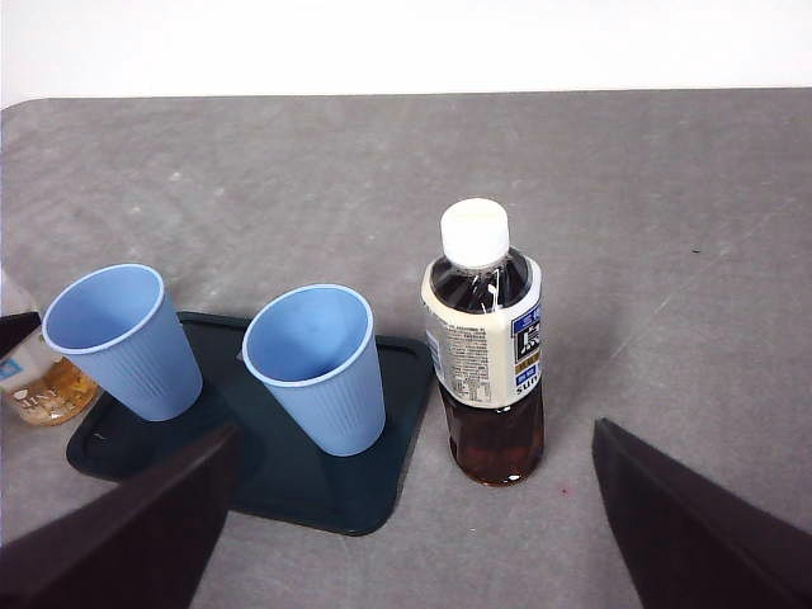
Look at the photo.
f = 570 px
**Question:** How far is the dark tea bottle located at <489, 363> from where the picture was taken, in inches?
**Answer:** roughly 11.3 in

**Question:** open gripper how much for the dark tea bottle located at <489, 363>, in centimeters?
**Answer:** roughly 5.7 cm

